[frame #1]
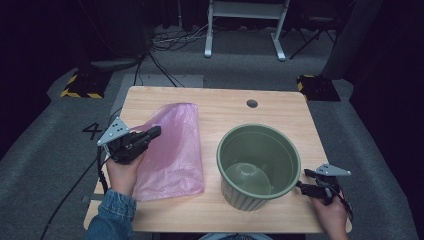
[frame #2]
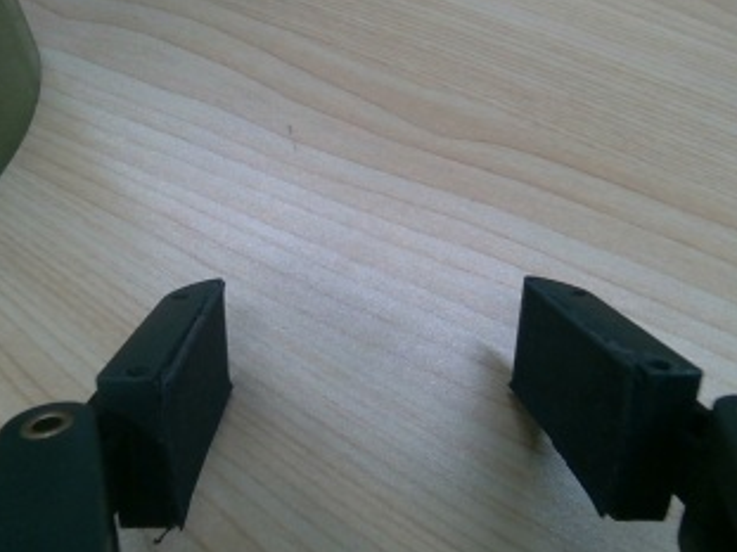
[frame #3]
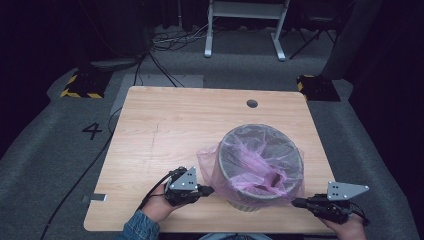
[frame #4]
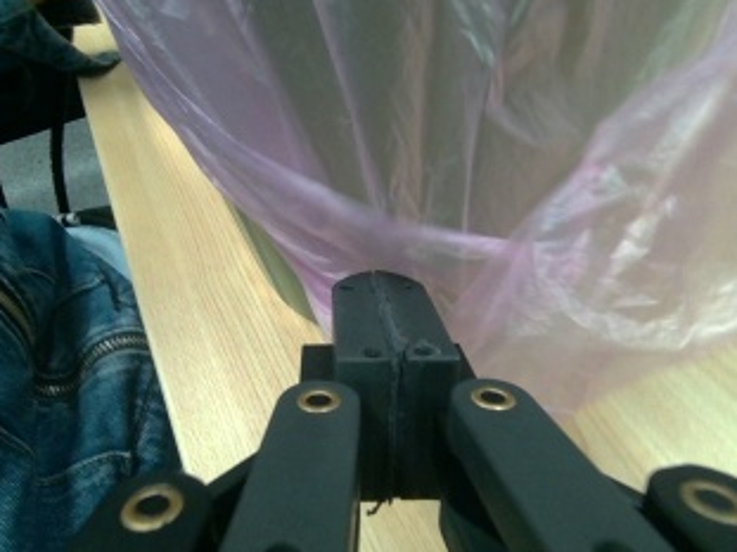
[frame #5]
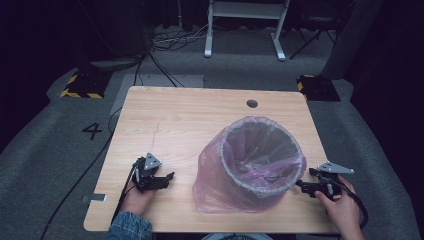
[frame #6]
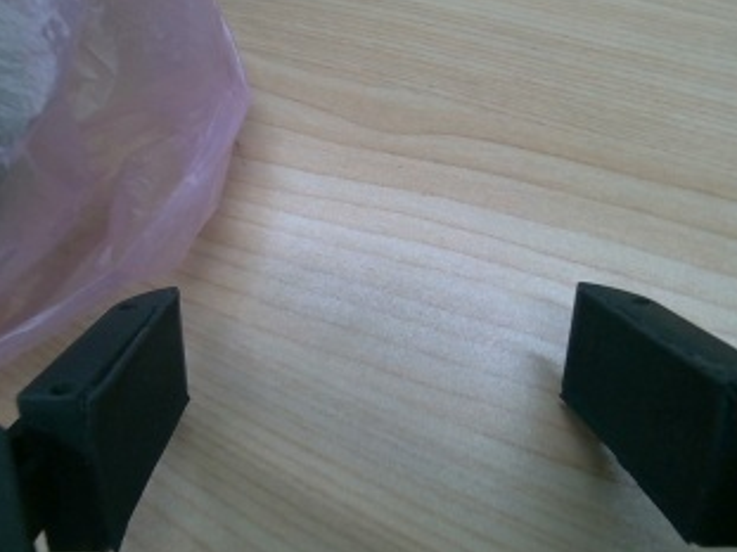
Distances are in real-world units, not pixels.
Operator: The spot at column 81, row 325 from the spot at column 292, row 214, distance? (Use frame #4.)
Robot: 163 millimetres
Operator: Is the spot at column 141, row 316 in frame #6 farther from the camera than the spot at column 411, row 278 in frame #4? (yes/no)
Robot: No
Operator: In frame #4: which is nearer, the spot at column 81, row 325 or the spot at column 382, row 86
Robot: The spot at column 382, row 86
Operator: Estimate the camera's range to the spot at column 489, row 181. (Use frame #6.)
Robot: 135 millimetres
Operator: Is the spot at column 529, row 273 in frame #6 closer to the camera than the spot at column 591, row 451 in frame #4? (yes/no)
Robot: Yes
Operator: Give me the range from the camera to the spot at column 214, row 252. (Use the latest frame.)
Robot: 125 millimetres
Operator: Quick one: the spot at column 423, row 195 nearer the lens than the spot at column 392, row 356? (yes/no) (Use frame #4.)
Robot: No
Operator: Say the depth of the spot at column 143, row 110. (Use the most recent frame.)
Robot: 145 millimetres
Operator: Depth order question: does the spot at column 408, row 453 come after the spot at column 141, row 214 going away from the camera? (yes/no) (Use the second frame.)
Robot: No
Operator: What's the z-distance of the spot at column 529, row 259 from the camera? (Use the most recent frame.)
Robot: 122 millimetres
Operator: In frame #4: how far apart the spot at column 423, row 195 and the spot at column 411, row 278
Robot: 22 millimetres
